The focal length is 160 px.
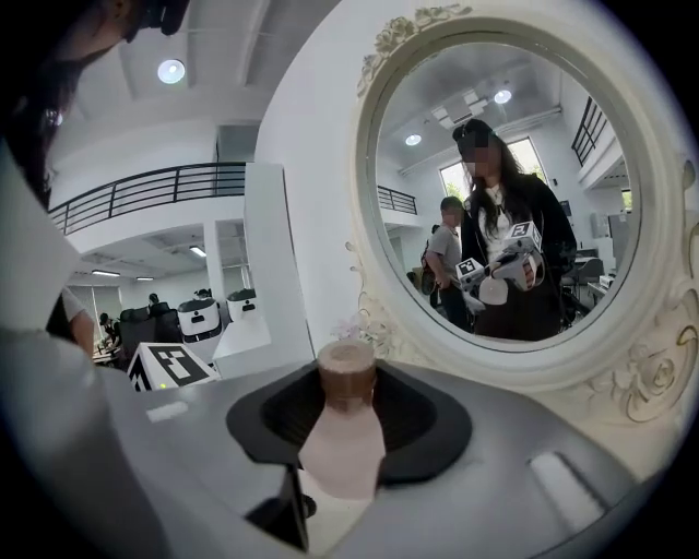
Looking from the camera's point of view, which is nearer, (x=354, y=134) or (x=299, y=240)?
(x=354, y=134)

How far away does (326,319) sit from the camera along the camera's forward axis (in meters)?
0.721

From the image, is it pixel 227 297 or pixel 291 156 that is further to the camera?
pixel 227 297

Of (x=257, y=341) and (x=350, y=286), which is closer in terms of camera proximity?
(x=350, y=286)

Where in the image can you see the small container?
(342, 439)

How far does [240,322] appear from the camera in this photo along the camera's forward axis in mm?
1530

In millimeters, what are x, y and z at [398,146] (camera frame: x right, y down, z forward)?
(98, -264, 274)

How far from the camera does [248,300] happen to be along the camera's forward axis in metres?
1.964

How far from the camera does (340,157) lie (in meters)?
0.406

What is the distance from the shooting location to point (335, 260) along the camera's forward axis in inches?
21.05

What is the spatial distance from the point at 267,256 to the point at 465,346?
3.232ft

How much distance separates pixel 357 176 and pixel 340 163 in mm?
132

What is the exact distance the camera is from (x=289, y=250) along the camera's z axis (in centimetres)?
98.2

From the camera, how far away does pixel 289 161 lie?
81.6cm

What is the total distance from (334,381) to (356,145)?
0.420 metres

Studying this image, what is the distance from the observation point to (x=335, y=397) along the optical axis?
0.091 metres

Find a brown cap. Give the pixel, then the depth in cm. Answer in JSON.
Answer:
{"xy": [346, 377], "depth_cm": 8.5}

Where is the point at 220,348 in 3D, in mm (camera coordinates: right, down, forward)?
(-840, 463, 859)

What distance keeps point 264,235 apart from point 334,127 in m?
0.710
